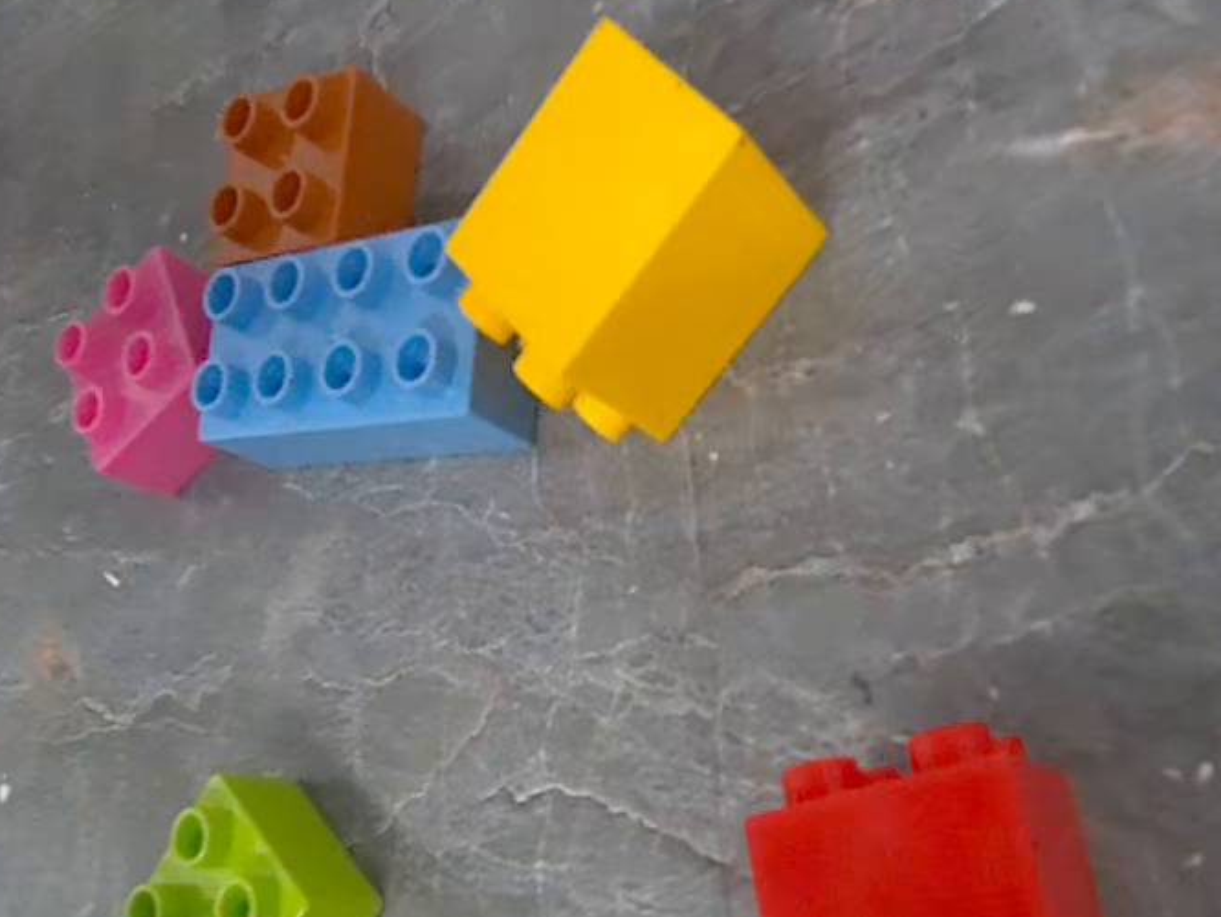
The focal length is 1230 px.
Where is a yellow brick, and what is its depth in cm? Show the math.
Location: (638, 235)
Edges: (508, 155), (742, 343)
Size in pixels = √((742 - 508)² + (343 - 155)²) = 300 px
Physical size ≈ 4.3 cm
Distance = focal length × physical size / size in pixels = 1230 × 4.3 / 300 = 17.6 cm
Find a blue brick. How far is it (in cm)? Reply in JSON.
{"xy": [345, 365], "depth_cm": 20.8}
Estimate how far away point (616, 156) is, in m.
0.169
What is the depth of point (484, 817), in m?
0.204
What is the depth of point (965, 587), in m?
0.167
